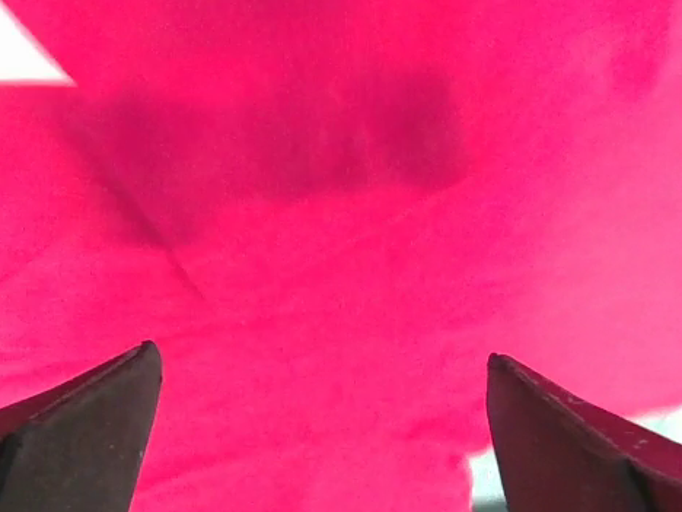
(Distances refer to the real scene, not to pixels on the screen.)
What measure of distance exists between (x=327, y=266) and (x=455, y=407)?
11.7 cm

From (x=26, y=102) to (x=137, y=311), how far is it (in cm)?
7.7

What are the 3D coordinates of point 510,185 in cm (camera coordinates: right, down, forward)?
(6.5, -2.6, 21.9)

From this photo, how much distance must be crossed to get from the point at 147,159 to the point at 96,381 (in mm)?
83

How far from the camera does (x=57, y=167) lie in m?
0.17

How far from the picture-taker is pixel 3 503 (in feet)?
0.26

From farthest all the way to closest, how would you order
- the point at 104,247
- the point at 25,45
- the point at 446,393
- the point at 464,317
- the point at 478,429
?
the point at 478,429 > the point at 446,393 > the point at 464,317 > the point at 104,247 > the point at 25,45

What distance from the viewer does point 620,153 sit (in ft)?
0.74

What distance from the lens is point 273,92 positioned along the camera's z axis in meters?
0.17

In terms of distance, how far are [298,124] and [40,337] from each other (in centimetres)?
11.7

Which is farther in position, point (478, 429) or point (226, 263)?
point (478, 429)

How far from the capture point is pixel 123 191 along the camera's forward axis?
0.585 feet

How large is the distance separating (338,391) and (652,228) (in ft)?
0.52

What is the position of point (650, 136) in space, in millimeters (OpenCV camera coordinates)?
(123, -47, 227)

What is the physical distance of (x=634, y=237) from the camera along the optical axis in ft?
0.84

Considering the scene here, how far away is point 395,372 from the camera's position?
0.26 meters

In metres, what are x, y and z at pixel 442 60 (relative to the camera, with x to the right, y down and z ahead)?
(0.032, -0.062, 0.185)

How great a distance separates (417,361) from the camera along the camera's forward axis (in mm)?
257

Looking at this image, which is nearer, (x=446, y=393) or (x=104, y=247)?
(x=104, y=247)

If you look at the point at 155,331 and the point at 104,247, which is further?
the point at 155,331

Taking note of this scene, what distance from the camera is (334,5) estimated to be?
0.17 meters

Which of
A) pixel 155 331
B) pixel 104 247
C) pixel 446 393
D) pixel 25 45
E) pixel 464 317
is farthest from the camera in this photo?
pixel 446 393

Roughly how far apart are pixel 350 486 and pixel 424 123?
19.4cm
